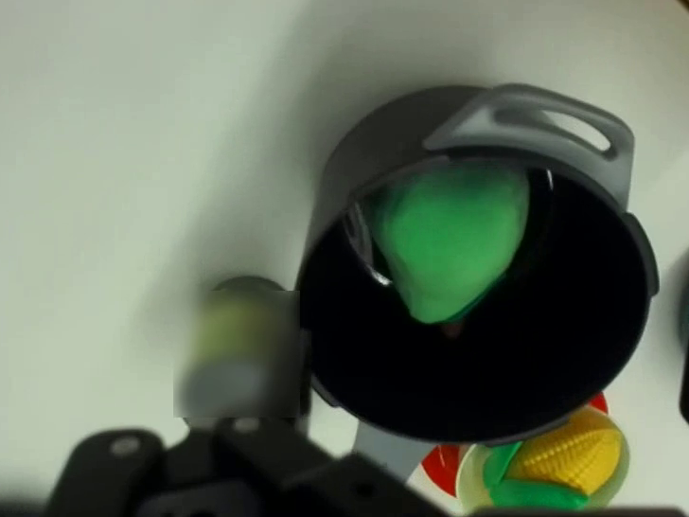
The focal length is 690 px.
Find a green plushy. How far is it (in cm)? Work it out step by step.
Position in the image: (447, 217)
Edge pixels: (389, 268), (528, 205)
Size in the image = sqrt((528 - 389)^2 + (268 - 205)^2) = 153 px
Actual size: about 5.1 cm
Distance from the camera = focal length * actual size / size in the image = 690 * 5.1 / 153 = 23.0 cm
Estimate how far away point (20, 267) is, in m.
0.297
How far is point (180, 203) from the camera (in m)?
0.285
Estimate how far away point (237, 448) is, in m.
0.109
